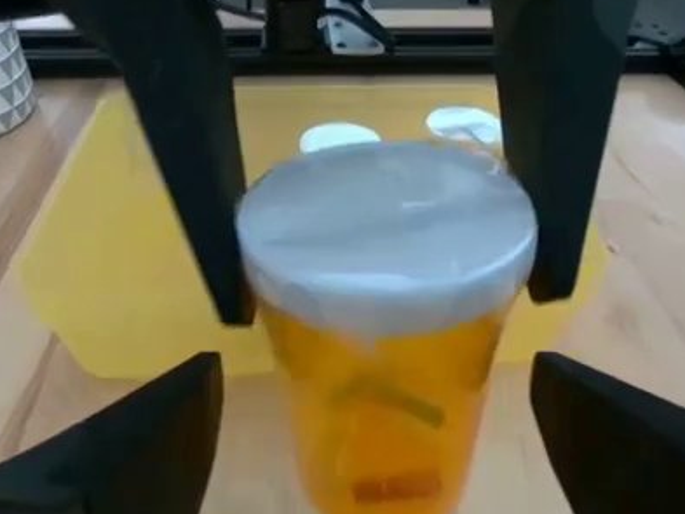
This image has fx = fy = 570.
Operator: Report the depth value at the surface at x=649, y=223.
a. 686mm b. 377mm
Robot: b
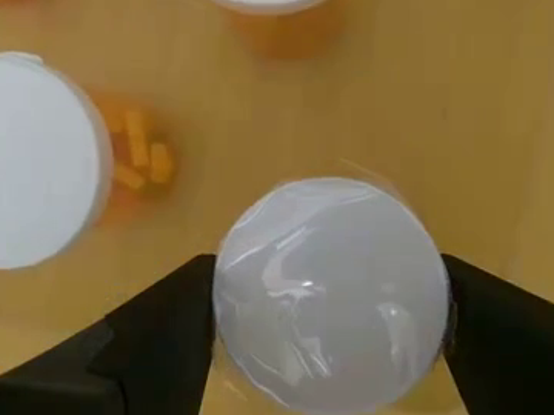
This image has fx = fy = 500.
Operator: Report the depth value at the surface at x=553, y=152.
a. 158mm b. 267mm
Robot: a
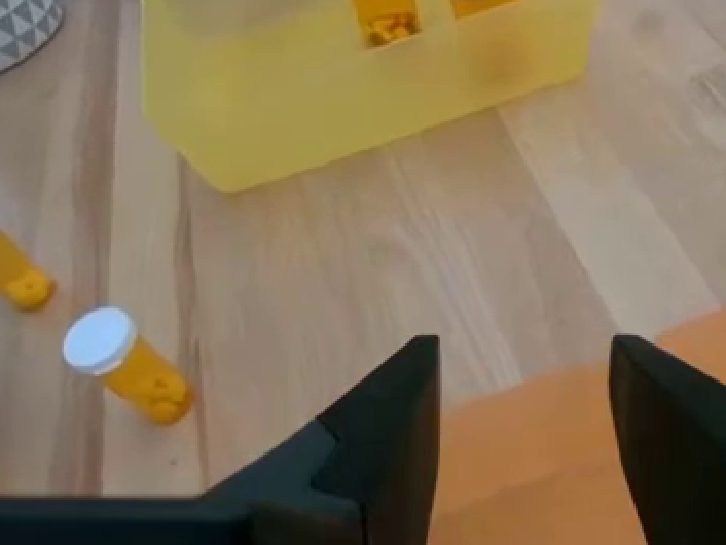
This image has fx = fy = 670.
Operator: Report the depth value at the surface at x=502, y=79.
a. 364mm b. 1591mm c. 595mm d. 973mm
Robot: a
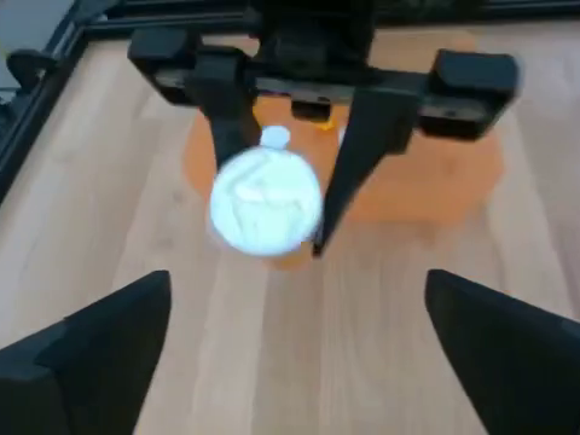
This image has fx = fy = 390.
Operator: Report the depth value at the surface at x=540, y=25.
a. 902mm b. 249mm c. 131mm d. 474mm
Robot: d
